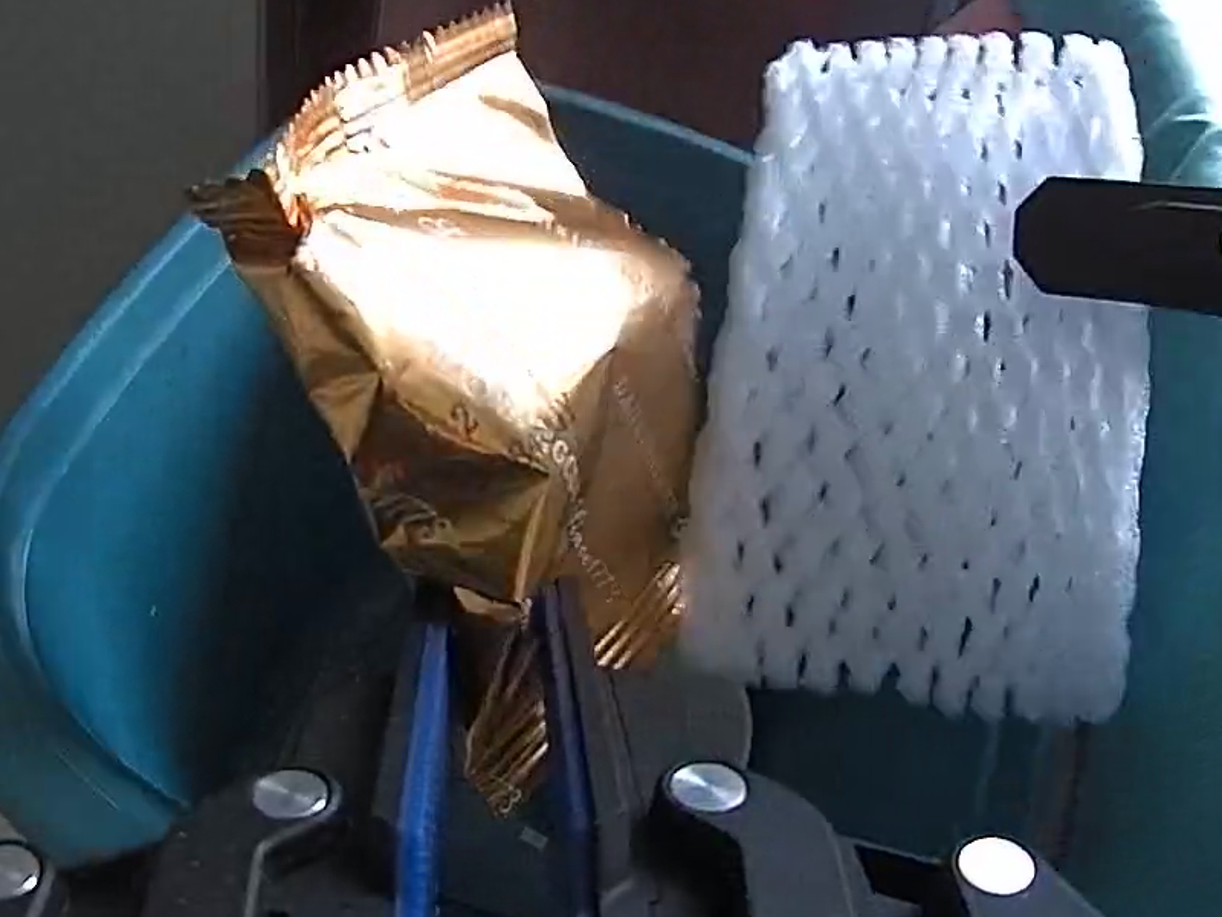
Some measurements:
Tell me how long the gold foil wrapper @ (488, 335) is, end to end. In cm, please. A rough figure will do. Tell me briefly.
My estimate is 10 cm.
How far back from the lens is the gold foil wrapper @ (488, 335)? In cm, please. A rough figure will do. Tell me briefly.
Roughly 12 cm.
